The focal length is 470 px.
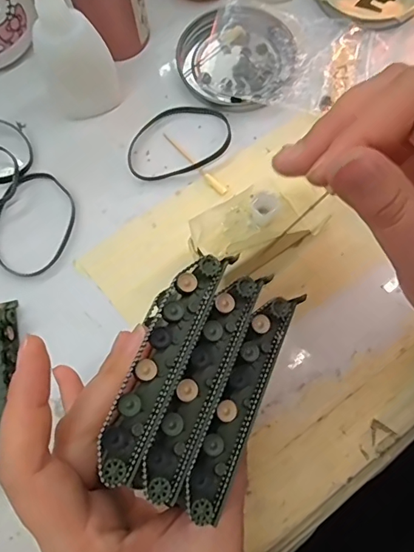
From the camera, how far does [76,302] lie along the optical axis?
28.2 cm

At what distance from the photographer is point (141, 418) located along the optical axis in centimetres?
16.9

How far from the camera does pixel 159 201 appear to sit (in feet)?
0.984

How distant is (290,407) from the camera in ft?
0.853

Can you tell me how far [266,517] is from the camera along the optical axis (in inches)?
9.44

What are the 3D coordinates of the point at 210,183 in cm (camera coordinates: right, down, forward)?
(0.3, -5.8, 30.1)

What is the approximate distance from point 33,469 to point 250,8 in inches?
12.49

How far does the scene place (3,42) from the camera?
1.026 ft

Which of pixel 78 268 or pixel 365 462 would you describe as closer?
pixel 365 462

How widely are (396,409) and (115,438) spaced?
167 mm

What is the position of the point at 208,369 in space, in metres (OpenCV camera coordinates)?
(0.001, 0.036, 0.182)

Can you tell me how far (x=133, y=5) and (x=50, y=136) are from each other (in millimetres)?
98

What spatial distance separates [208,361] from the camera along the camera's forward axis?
0.181 metres

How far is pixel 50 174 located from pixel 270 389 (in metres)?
0.191

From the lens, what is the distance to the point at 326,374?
0.263 meters

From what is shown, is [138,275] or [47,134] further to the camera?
[47,134]

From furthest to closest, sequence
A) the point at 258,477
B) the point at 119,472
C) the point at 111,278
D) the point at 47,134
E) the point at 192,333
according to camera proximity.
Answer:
the point at 47,134, the point at 111,278, the point at 258,477, the point at 192,333, the point at 119,472

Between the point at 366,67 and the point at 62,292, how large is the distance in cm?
24.7

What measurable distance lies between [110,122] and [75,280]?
113mm

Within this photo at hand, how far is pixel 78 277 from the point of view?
287 mm

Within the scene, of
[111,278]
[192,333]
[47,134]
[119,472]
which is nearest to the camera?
[119,472]

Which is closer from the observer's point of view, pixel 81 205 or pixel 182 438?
pixel 182 438

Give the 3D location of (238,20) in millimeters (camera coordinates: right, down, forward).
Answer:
(22, -178, 334)
